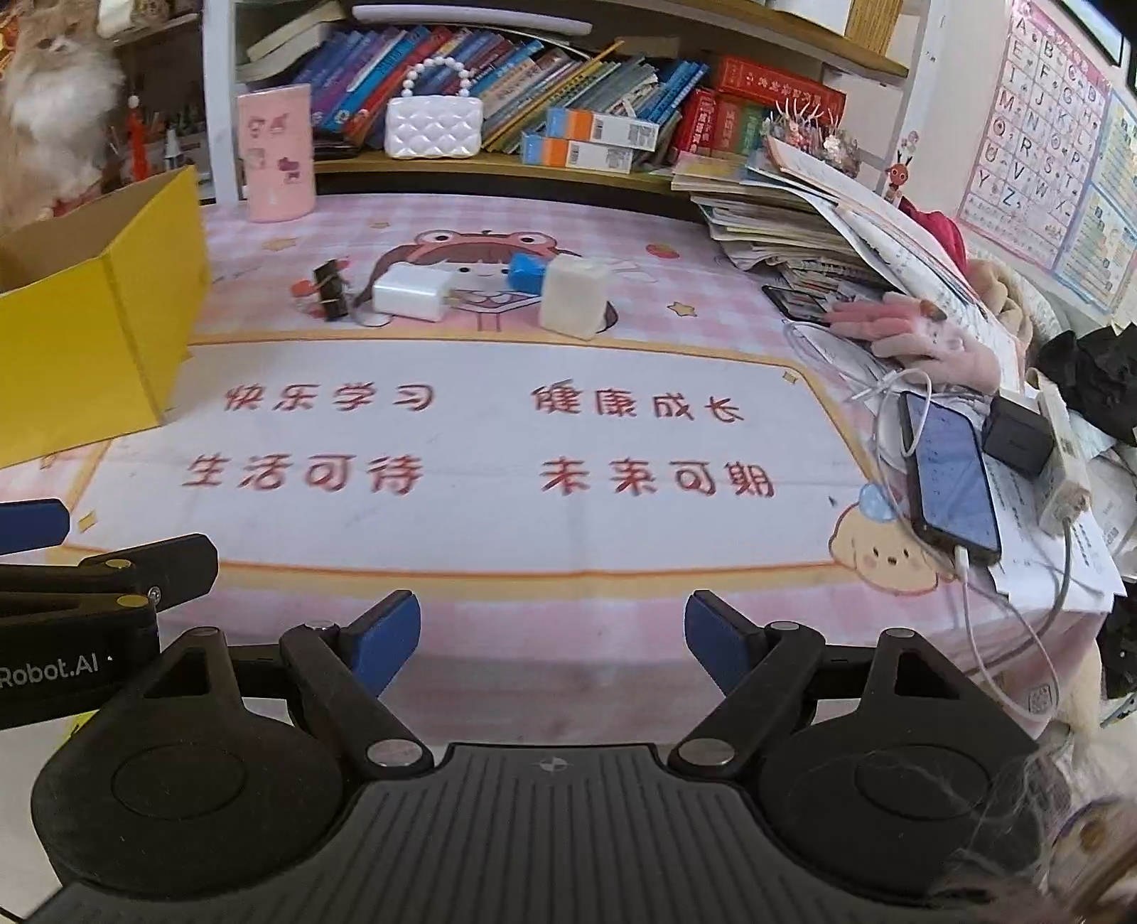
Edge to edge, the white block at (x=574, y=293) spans 45 millimetres.
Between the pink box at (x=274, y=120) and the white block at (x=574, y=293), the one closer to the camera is the white block.
